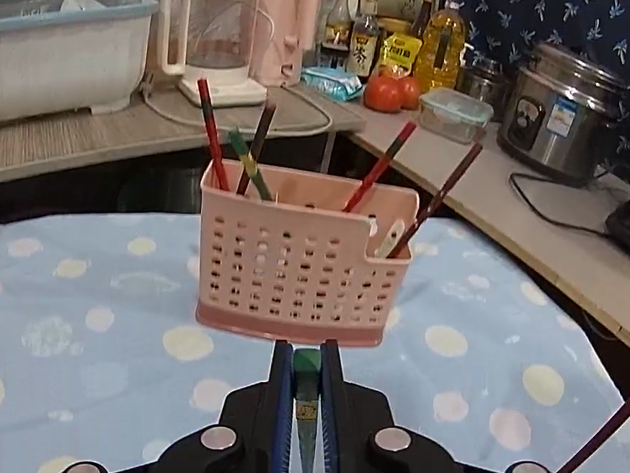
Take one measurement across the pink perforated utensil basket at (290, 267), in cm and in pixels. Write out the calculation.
Physical size ≈ 18.0 cm
Edges: (201, 241), (405, 274)
Size in pixels = √((405 − 201)² + (274 − 241)²) = 207 px
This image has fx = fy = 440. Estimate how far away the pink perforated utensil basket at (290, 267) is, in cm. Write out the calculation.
Distance from the camera = focal length × physical size ÷ size in pixels = 440 × 18.0 ÷ 207 = 38.3 cm
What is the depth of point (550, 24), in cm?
96.4
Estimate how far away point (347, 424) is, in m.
0.084
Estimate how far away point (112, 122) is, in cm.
62.9
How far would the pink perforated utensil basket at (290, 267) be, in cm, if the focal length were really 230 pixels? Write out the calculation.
Distance from the camera = focal length × physical size ÷ size in pixels = 230 × 18.0 ÷ 207 = 20.0 cm
